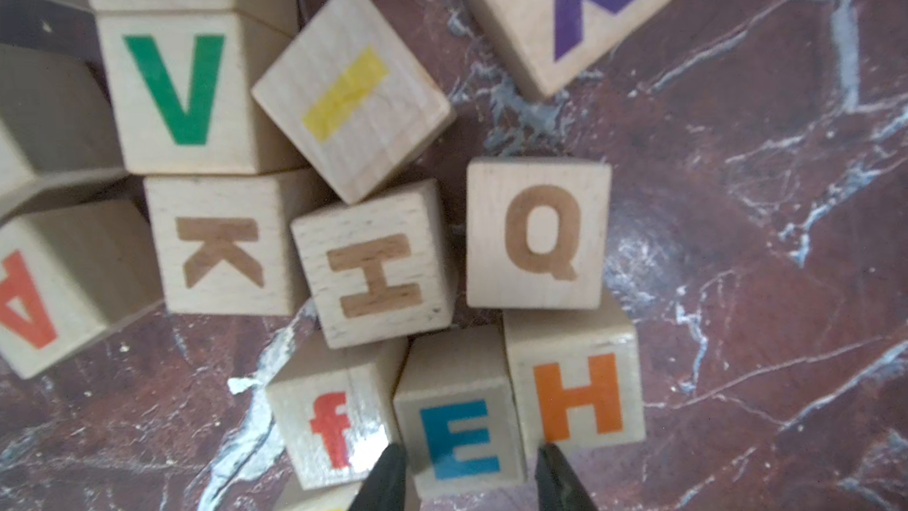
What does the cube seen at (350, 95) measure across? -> roughly 3 centimetres
